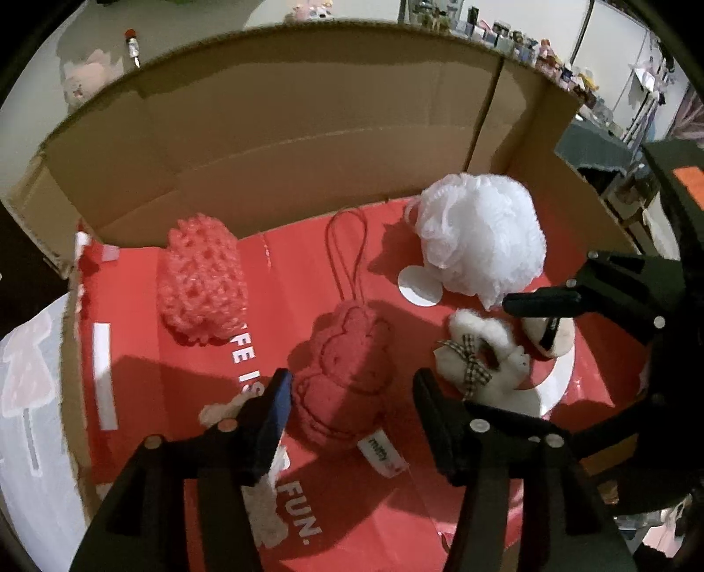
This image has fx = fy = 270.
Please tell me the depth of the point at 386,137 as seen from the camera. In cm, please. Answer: 14.8 centimeters
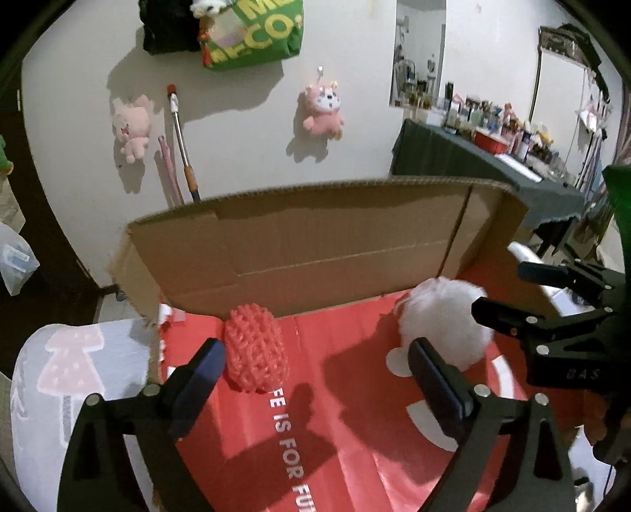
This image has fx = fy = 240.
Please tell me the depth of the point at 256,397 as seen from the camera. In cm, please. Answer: 18.2 centimeters
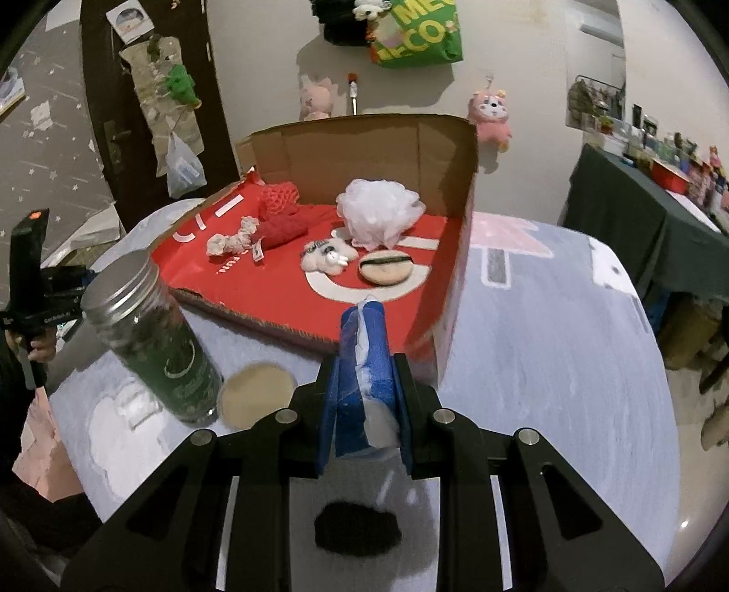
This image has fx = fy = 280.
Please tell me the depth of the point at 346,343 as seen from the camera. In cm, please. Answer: 11.9 centimeters
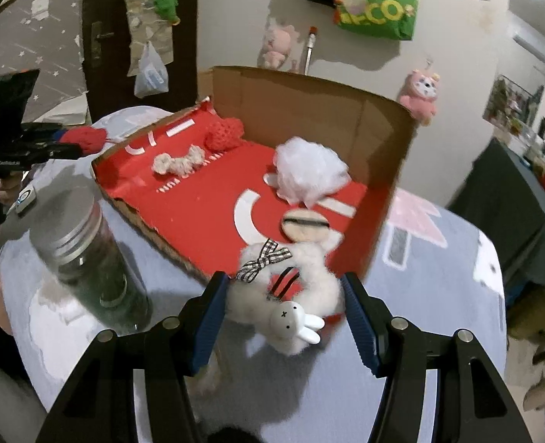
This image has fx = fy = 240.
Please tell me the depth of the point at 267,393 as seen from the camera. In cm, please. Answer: 15.0 centimeters
